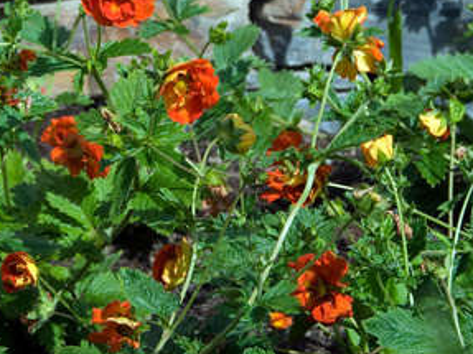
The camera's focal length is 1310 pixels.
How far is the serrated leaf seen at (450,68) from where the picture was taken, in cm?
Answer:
95.2 centimeters
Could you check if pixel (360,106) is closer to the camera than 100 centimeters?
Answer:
yes
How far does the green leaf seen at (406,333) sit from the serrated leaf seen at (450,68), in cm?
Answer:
35.3 centimeters
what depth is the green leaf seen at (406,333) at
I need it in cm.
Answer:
64.2 centimeters
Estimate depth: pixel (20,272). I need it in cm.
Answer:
70.6 centimeters
